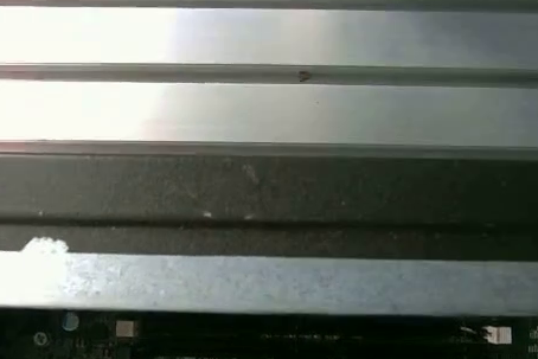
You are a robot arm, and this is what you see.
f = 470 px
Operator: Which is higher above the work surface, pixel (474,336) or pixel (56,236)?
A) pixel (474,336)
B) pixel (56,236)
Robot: B
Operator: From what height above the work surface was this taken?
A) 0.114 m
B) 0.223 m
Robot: B
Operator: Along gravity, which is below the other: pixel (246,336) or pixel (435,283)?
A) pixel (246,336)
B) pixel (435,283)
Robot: A
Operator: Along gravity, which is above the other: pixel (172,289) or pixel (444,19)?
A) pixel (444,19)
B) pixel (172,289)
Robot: B
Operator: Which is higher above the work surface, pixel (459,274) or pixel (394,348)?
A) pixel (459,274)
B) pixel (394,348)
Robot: A
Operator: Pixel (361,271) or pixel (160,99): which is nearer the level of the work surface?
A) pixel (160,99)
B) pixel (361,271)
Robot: A
